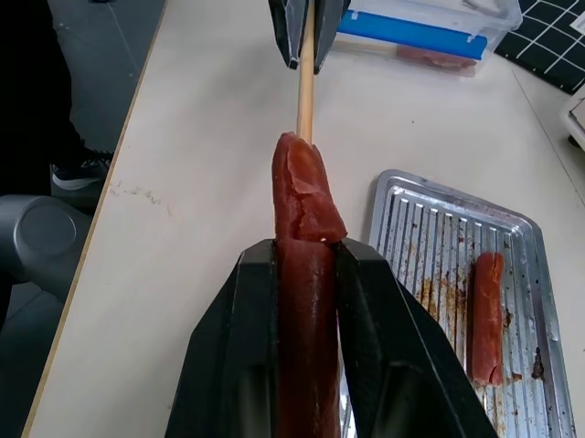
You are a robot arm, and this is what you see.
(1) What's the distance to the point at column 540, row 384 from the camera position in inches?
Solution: Depth: 9.1 in.
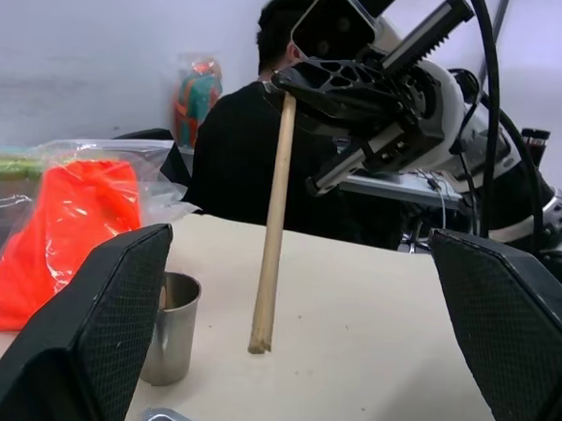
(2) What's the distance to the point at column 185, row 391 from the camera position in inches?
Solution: Depth: 13.1 in.
